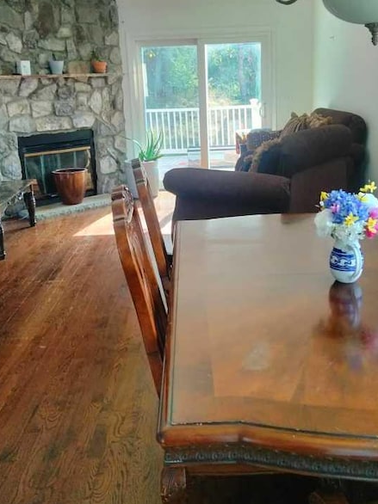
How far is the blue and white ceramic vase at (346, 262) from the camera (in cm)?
140.9
